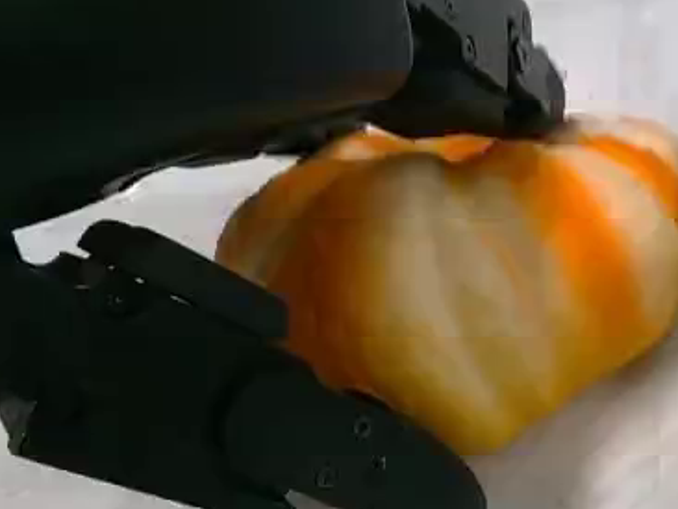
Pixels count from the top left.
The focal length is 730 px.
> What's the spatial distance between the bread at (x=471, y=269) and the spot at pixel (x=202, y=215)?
13.9cm
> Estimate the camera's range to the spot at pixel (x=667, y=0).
23.3cm
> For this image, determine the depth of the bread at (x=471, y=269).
12.6cm
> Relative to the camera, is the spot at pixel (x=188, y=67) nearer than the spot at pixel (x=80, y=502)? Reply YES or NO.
YES
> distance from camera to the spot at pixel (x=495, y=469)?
14.4cm
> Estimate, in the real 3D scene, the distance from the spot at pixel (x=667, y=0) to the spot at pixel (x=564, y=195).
14.2cm
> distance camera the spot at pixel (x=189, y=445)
9.1cm
